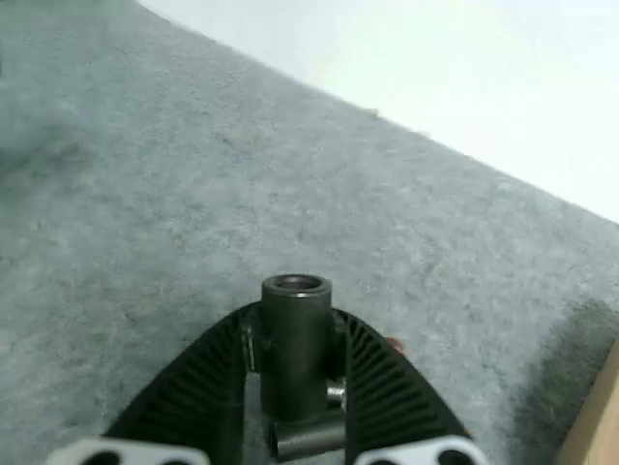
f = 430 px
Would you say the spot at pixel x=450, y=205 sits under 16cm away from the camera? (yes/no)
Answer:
No
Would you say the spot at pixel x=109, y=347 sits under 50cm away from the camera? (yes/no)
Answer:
Yes
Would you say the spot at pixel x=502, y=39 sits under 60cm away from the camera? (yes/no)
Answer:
Yes
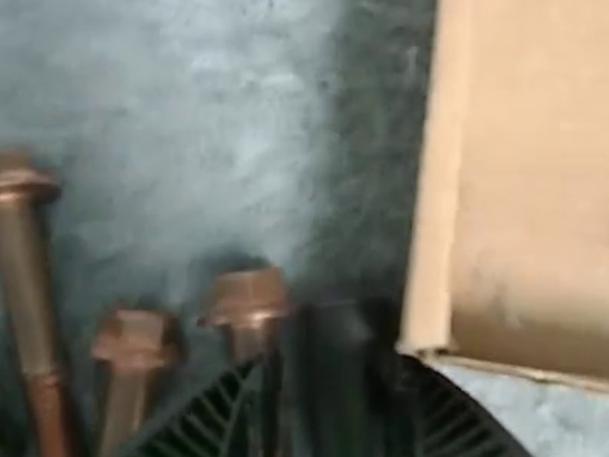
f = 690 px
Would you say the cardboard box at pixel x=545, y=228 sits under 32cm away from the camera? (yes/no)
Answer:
Yes
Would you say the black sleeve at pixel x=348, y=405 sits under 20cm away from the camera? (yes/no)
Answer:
Yes
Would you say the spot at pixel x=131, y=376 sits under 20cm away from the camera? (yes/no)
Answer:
Yes
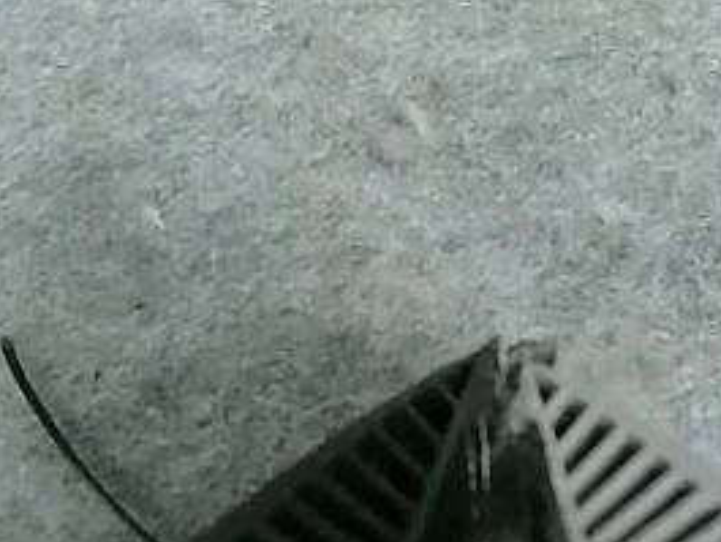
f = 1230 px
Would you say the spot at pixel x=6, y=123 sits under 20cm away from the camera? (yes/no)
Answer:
No
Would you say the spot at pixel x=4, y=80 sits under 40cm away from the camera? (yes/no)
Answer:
Yes
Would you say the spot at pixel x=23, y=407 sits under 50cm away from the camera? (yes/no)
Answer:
Yes
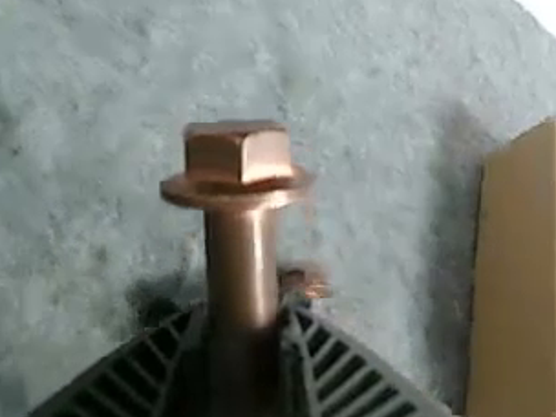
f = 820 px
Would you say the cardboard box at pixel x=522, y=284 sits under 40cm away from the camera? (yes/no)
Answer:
Yes
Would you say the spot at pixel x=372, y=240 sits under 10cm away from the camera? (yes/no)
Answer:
No
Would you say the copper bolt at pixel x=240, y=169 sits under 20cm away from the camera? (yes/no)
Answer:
Yes
